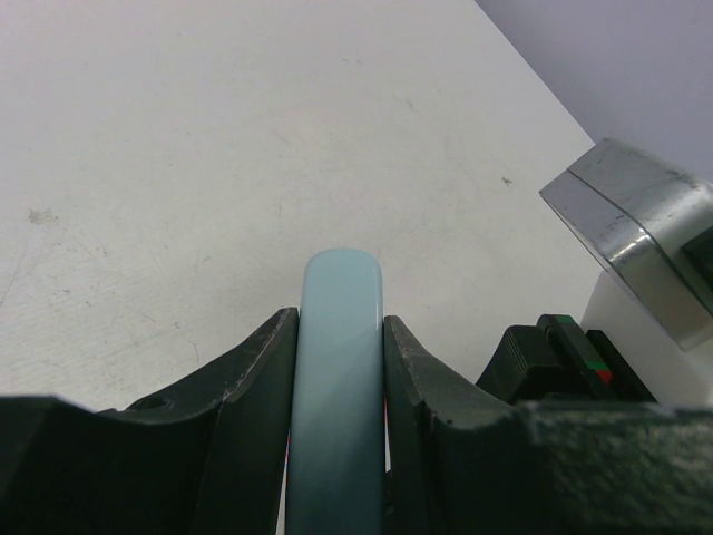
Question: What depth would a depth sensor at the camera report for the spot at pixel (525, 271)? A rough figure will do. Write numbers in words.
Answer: forty-five centimetres

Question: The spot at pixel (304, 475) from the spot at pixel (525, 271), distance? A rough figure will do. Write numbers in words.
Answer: thirty-eight centimetres

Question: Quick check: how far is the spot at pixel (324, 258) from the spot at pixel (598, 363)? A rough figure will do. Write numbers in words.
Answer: nine centimetres

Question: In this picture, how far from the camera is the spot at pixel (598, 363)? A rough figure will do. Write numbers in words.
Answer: thirteen centimetres

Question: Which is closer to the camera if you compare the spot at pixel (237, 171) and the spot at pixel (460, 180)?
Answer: the spot at pixel (237, 171)

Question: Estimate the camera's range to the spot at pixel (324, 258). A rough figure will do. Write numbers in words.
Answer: fifteen centimetres

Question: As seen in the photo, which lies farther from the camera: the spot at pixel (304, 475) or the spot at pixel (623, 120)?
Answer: the spot at pixel (623, 120)

